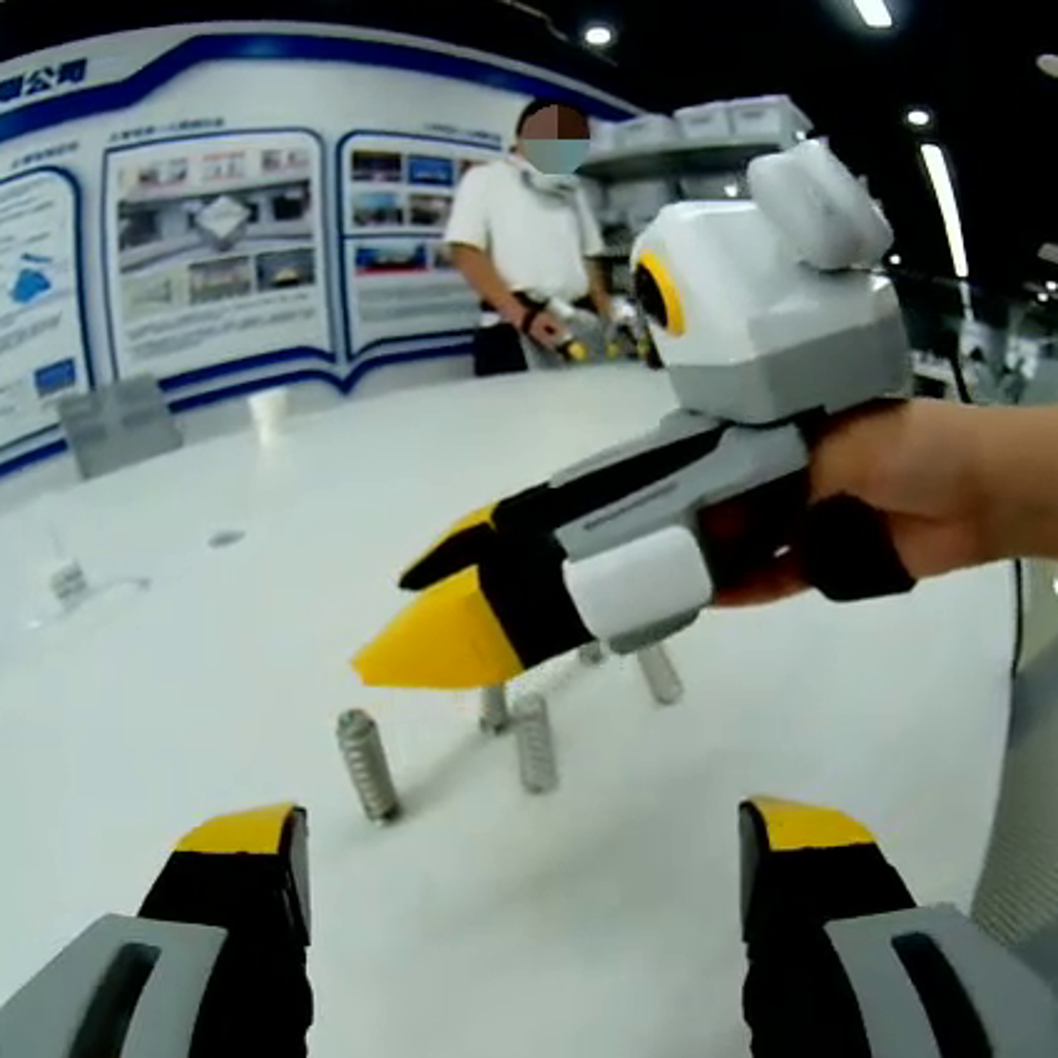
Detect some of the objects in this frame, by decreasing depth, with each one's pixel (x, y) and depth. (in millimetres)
1. white poster board: [397, 190]; 1967 mm
2. white poster board: [212, 242]; 1554 mm
3. metal spring: [653, 660]; 276 mm
4. metal spring: [531, 725]; 245 mm
5. metal spring: [494, 703]; 236 mm
6. metal spring: [359, 740]; 176 mm

